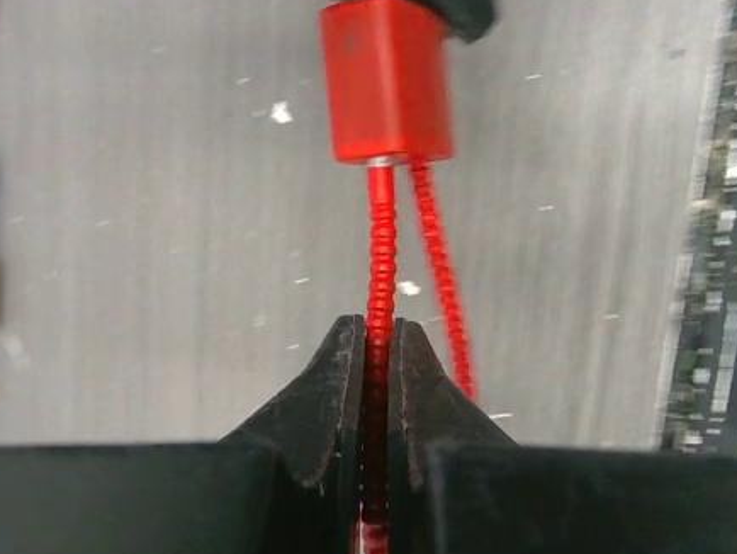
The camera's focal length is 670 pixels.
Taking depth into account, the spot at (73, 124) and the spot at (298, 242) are 15.8 cm apart.
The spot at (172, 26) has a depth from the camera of 34.4 cm.
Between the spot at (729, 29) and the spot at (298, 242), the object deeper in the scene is the spot at (298, 242).
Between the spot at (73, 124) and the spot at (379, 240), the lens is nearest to the spot at (379, 240).
